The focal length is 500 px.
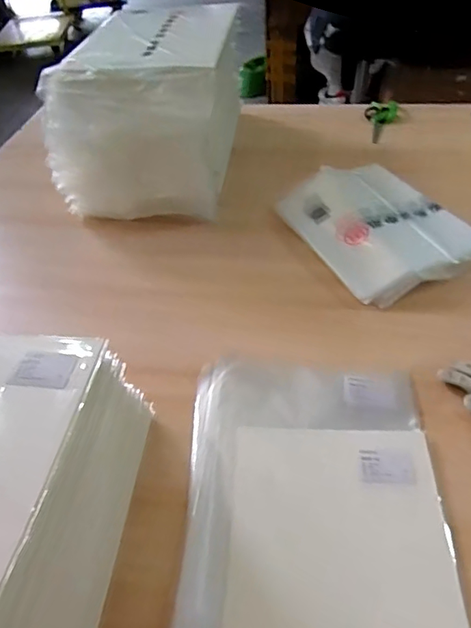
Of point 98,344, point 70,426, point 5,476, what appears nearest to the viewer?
point 5,476

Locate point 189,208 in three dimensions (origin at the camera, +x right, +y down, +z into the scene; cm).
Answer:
(-8.0, -18.3, 86.4)

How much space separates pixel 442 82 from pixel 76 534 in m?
2.244

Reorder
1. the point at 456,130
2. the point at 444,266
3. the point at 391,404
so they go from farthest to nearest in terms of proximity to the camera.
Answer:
the point at 456,130 → the point at 444,266 → the point at 391,404

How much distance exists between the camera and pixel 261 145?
105.6 cm

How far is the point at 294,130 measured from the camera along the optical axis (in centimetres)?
109.6

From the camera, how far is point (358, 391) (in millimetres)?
608

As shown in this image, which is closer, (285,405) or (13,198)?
(285,405)

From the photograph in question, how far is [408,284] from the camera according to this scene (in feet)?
2.345

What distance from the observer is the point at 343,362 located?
64.2 centimetres

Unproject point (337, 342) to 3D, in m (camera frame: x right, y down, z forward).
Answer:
(0.136, 0.037, 0.668)

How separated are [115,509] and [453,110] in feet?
3.652

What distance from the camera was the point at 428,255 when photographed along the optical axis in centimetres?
73.4

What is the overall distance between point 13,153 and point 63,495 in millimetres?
892

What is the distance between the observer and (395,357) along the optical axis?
64.4cm

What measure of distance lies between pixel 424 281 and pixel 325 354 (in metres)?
0.190

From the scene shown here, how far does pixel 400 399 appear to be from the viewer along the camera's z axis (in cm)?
59.9

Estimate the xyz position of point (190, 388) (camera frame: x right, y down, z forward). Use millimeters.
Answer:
(-57, 94, 631)

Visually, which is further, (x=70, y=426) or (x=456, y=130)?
(x=456, y=130)

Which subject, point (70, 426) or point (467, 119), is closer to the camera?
point (70, 426)

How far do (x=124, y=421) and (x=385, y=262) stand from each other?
0.446 metres

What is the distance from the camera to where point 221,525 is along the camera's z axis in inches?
19.92

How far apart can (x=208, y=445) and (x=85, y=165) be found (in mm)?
547
